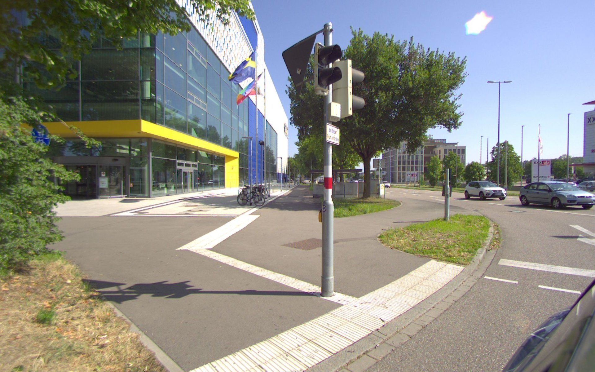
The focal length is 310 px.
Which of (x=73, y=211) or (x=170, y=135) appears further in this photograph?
(x=170, y=135)

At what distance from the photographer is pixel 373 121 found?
58.4 feet

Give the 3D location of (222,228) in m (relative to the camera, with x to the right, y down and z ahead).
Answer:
(-2.39, 1.52, 10.45)

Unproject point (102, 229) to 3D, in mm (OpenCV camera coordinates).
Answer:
(-6627, 1583, 10682)

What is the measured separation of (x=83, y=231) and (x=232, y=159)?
34.6 meters

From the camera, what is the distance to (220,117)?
1469 inches

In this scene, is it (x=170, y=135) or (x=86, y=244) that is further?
(x=170, y=135)

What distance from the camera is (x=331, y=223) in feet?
37.5

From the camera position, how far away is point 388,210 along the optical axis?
15.3 m

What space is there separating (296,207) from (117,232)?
10.0m

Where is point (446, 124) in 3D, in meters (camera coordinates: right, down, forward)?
(9.93, -3.63, 19.99)

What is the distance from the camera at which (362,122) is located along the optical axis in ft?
57.4

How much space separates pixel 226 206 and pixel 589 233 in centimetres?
1561

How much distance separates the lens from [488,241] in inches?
284

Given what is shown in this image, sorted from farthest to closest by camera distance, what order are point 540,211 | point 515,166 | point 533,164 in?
1. point 515,166
2. point 533,164
3. point 540,211

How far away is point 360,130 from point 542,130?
52.3 metres

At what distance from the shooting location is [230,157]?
4426cm

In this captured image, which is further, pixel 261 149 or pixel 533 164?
pixel 533 164

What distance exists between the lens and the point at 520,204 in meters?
19.4

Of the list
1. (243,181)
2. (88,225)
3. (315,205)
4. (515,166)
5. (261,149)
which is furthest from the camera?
(515,166)

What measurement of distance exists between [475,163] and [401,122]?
70252 mm

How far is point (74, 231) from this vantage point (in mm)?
10595

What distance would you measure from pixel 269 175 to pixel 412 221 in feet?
56.5
